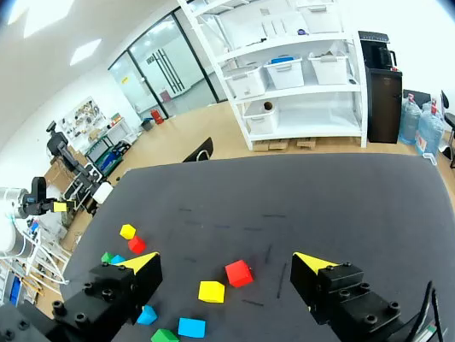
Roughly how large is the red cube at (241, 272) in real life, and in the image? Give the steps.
True size ≈ 3.4 cm
Edge pixels: (228, 278), (250, 269)
Apparent size = √((250 - 228)² + (278 - 269)²) = 24 px
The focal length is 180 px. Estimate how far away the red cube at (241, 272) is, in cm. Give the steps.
Depth = focal length · true size / apparent size = 180 · 3.4 / 24 = 25.5 cm
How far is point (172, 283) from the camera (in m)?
0.304
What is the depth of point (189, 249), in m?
0.348
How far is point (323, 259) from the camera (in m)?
0.238
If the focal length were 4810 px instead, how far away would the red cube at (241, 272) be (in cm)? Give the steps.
Depth = focal length · true size / apparent size = 4810 · 3.4 / 24 = 681.4 cm
